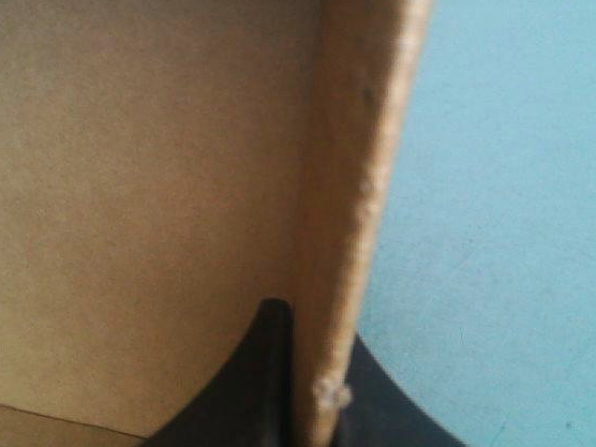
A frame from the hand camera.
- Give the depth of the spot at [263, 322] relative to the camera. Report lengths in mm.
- 106 mm
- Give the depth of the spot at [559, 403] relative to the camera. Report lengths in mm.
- 311 mm
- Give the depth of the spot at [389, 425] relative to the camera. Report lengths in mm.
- 74 mm
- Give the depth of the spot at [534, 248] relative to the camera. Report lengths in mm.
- 316 mm
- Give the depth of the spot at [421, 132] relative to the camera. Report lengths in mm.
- 316 mm
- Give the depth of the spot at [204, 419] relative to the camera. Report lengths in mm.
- 74 mm
